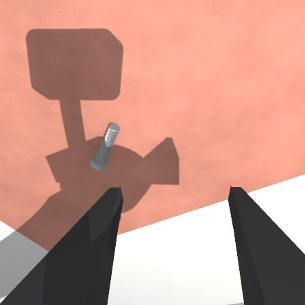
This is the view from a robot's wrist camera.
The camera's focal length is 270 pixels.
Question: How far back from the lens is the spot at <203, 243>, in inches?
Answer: 13.7

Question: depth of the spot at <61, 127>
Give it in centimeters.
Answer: 25.4

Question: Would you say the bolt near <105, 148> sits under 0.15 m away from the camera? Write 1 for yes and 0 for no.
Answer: 0

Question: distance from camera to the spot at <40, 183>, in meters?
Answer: 0.308

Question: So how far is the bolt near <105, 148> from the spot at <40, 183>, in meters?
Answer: 0.107

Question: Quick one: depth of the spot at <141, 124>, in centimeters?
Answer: 24.0

